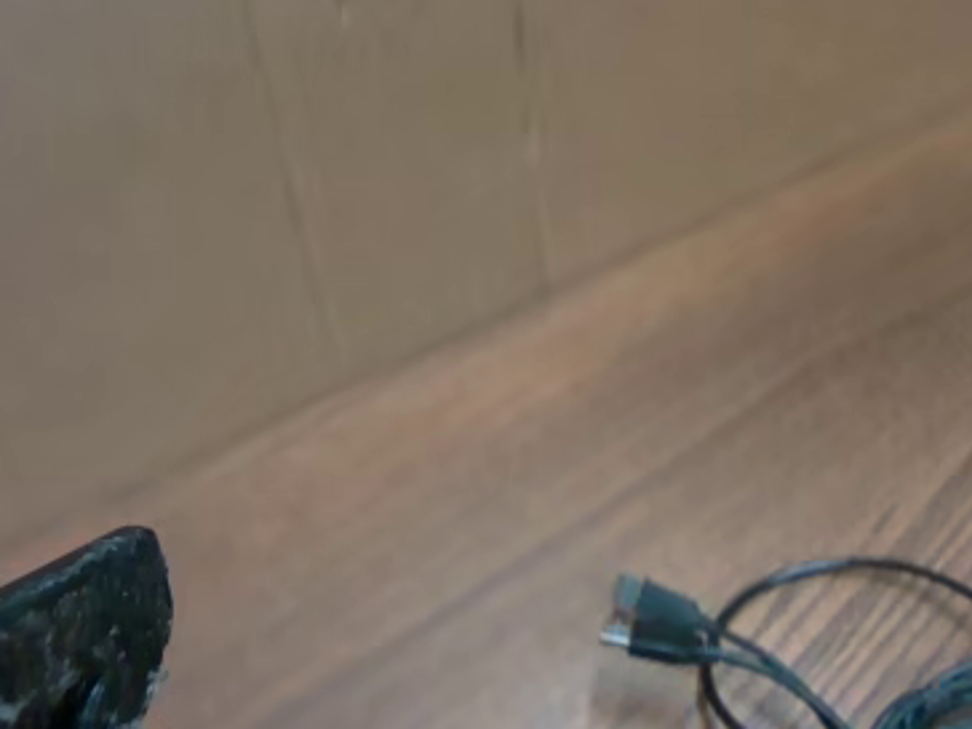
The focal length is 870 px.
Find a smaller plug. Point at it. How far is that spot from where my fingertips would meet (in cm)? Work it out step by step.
Where the fingertips would meet: at (591, 581), depth: about 9.5 cm
Smaller plug: at (660, 628), depth: about 37.4 cm
Forward = object depth - fingertip depth = 37.4 - 9.5 = 27.9 cm
Right of the fingertips: about 2.7 cm
Down from the fingertips: about 11.9 cm
Straight-line distance = sqrt(forward^2 + right^2 + down^2) = sqrt(27.9^2 + 2.7^2 + 11.9^2) = 30.5 cm
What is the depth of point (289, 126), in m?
0.428
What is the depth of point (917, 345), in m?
0.546
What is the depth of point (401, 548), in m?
0.440
